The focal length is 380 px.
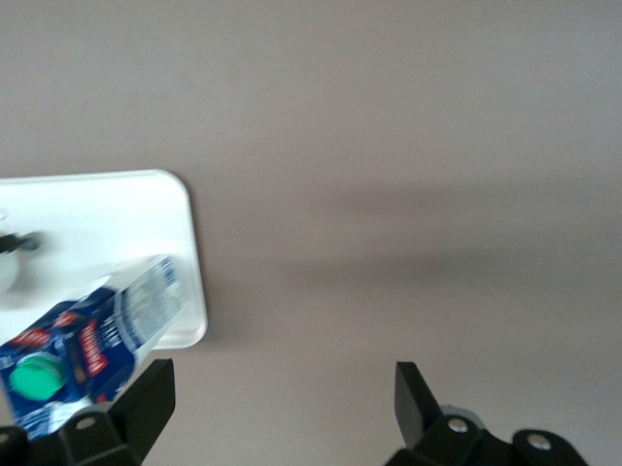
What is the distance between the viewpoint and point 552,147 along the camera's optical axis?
15.92 inches

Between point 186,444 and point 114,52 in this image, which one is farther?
point 186,444

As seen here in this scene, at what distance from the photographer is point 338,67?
0.386 metres

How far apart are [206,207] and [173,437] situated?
1.096 ft

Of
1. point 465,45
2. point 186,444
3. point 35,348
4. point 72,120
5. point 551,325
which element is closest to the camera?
point 35,348

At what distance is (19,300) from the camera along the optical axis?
464 mm

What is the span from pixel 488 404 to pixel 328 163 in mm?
382

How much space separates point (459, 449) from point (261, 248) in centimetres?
36.1

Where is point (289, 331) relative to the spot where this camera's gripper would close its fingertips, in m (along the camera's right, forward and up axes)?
(-0.020, 0.307, -0.062)

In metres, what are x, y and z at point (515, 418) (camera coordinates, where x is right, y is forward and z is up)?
(0.272, 0.502, -0.249)

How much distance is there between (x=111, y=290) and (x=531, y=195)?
0.444 metres

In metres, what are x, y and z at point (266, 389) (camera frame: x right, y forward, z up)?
(-0.062, 0.495, -0.205)

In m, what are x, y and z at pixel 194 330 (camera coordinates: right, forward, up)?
(-0.145, 0.460, -0.118)

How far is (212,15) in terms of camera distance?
0.374 metres

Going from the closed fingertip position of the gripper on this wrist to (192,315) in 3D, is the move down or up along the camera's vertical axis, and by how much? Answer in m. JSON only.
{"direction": "down", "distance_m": 0.039}

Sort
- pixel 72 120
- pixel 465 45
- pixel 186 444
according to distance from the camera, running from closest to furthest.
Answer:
pixel 465 45 → pixel 72 120 → pixel 186 444

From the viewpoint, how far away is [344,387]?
492 mm

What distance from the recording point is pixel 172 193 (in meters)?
0.422

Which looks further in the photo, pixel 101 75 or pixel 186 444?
pixel 186 444

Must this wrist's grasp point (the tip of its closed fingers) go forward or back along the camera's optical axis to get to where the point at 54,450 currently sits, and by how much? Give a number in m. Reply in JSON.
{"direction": "back", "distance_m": 0.064}

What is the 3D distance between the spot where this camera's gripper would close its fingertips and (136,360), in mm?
250

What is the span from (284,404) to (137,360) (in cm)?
22.3

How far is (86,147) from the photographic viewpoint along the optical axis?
1.350 ft

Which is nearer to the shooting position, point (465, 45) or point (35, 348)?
point (35, 348)

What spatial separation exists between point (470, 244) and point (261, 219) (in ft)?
0.799

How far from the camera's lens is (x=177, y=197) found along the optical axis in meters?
0.422

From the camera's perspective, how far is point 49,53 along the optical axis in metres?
0.386
